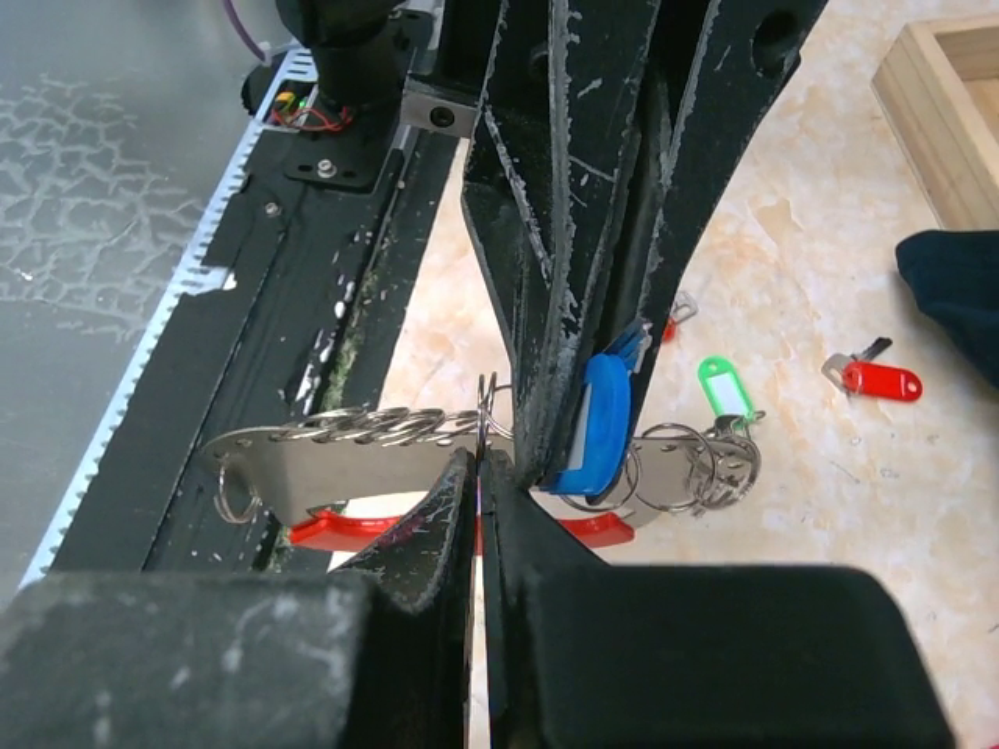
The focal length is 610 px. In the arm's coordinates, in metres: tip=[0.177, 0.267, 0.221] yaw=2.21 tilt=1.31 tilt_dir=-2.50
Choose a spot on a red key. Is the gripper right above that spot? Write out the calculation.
Red key: pixel (874, 376)
Going straight down, the gripper lands at: (491, 575)
Offset right in the image ≈ 0.237 m
Offset up in the image ≈ 0.116 m
Image right, in the arm's axes = (cos(yaw), sin(yaw)) = (cos(2.21), sin(2.21)) = (-0.597, 0.803)
Image up, in the arm's axes = (-sin(yaw), cos(yaw)) = (-0.803, -0.597)
Move = offset right × image right + offset up × image up = 0.237 × (-0.597, 0.803) + 0.116 × (-0.803, -0.597) = (-0.235, 0.121) m
Target = tip + move = (0.177, 0.267) + (-0.235, 0.121) = (-0.058, 0.388) m
Distance to move = √((-0.235)² + 0.121²) = 0.264 m
Lined up (within 0.02 m)? 0.264 ≥ 0.02, so no
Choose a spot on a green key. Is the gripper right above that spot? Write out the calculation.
Green key: pixel (721, 387)
Going straight down, the gripper lands at: (491, 575)
Offset right in the image ≈ 0.142 m
Offset up in the image ≈ 0.111 m
Image right, in the arm's axes = (cos(yaw), sin(yaw)) = (cos(2.21), sin(2.21)) = (-0.597, 0.803)
Image up, in the arm's axes = (-sin(yaw), cos(yaw)) = (-0.803, -0.597)
Move = offset right × image right + offset up × image up = 0.142 × (-0.597, 0.803) + 0.111 × (-0.803, -0.597) = (-0.174, 0.048) m
Target = tip + move = (0.177, 0.267) + (-0.174, 0.048) = (0.003, 0.315) m
Distance to move = √((-0.174)² + 0.048²) = 0.180 m
Lined up (within 0.02 m)? 0.180 ≥ 0.02, so no
